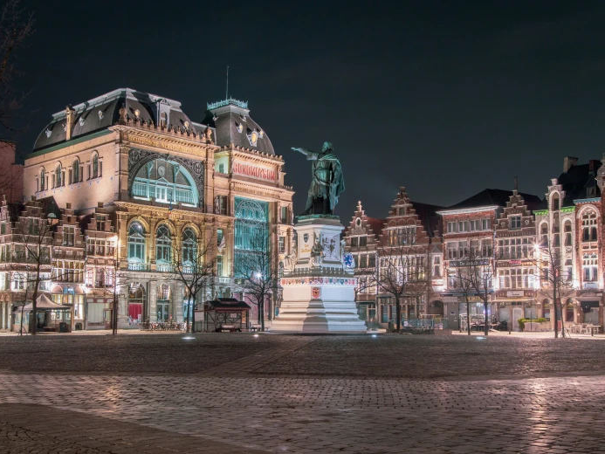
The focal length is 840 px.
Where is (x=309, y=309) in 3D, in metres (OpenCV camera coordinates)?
(0.35, 4.18, 42.47)

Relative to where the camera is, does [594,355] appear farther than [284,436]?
Yes

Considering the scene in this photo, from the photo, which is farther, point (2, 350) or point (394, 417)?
point (2, 350)

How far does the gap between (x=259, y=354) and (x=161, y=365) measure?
5.05 m

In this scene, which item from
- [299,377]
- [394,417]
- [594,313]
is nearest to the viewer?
[394,417]

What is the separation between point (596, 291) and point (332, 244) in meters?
36.6

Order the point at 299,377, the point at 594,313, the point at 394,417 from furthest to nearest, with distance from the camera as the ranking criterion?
1. the point at 594,313
2. the point at 299,377
3. the point at 394,417

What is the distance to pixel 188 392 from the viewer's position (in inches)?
577

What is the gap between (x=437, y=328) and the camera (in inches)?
2545

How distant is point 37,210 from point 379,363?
58225mm

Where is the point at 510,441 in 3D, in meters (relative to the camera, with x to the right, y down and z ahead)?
(2.31, 2.38, 9.30)

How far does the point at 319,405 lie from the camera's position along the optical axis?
503 inches

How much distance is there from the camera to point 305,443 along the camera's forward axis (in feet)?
30.5

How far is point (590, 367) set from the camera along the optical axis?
20.9 m

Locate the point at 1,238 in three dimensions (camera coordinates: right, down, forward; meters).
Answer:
(-26.01, 1.02, 72.46)

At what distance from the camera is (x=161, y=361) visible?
901 inches

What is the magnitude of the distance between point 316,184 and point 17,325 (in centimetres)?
3707

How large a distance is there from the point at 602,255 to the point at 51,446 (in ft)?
225

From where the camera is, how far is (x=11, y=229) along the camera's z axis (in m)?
71.5

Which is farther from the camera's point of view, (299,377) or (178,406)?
(299,377)

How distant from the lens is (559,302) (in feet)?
223

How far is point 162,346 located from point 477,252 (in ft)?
172

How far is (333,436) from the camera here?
9710 mm
